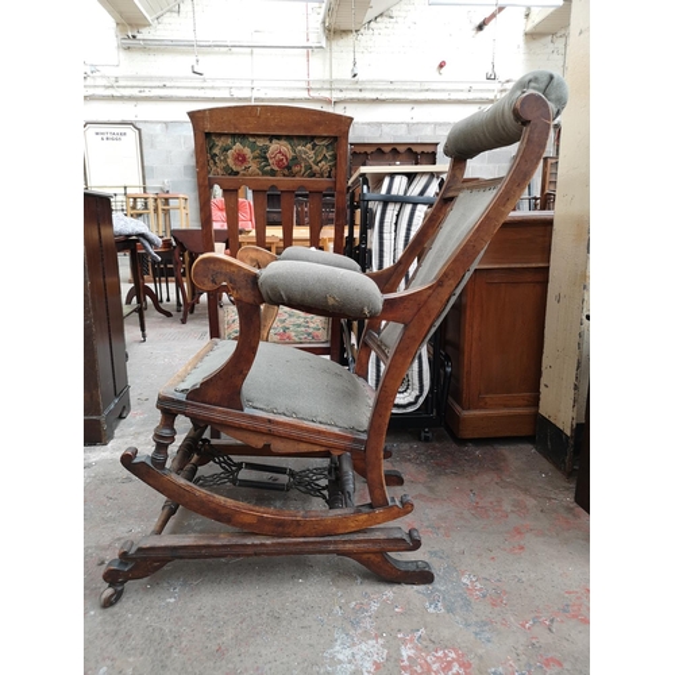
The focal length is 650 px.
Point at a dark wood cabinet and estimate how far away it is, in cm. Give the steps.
Position in the image: (103, 324)
Opposite edges: (97, 195), (105, 443)
Apparent span = √((105 - 97)² + (443 - 195)²) = 248 px
Physical span ≈ 79.4 cm
Distance from the camera = focal length × physical span / apparent span = 650 × 79.4 / 248 = 208.1 cm
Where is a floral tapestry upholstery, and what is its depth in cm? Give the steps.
Position in the image: (270, 155)
Opposite edges: (207, 153), (335, 158)
Apparent span = √((335 - 207)² + (158 - 153)²) = 128 px
Physical span ≈ 36.4 cm
Distance from the camera = focal length × physical span / apparent span = 650 × 36.4 / 128 = 184.8 cm
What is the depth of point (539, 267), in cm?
197.4
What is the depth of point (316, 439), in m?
1.380
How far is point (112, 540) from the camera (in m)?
1.598
